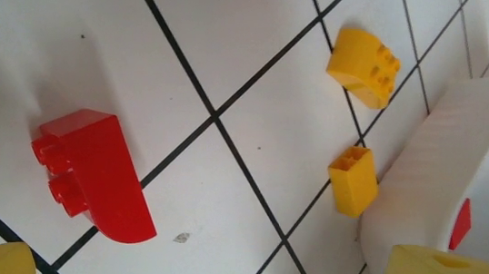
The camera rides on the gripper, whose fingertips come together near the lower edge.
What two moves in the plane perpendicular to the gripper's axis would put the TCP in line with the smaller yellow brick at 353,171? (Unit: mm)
right 96 mm, down 57 mm
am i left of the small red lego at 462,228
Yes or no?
yes
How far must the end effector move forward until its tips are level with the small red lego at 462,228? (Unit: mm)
176 mm
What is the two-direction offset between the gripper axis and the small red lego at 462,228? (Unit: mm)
right 225 mm, down 145 mm
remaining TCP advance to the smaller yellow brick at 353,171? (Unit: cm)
13.2 cm
